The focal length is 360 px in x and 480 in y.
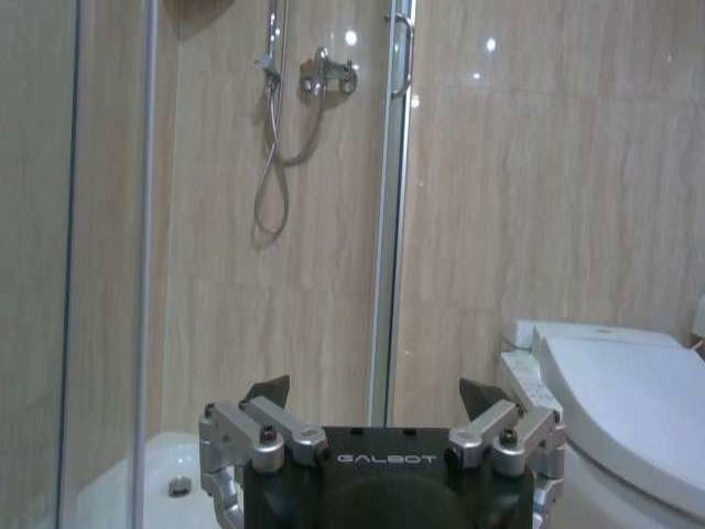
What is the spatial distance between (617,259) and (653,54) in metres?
0.566

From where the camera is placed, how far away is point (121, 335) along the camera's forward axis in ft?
3.615

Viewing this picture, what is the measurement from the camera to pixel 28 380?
2.620 feet

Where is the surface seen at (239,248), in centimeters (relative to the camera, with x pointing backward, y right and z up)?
(-132.8, -43.3, 5.0)

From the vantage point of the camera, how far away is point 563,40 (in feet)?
4.280

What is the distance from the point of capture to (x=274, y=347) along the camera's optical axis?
4.310 feet

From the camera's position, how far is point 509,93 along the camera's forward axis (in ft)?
4.297

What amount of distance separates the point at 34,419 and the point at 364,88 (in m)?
1.182

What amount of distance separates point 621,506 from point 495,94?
1026 mm

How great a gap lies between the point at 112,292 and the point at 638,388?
4.585 ft

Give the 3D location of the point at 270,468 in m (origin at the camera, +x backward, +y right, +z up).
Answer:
(-0.169, -0.041, -0.071)

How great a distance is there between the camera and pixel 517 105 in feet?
4.291

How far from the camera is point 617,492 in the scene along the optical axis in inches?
27.64

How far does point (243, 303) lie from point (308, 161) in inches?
18.04

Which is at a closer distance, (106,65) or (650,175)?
(106,65)

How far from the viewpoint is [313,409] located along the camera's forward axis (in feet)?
4.266

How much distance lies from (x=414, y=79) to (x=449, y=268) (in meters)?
0.520

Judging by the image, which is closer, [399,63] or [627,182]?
[399,63]

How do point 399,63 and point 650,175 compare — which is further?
point 650,175

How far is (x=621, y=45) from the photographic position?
1.296m

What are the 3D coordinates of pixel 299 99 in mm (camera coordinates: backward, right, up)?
(-1337, -215, 464)
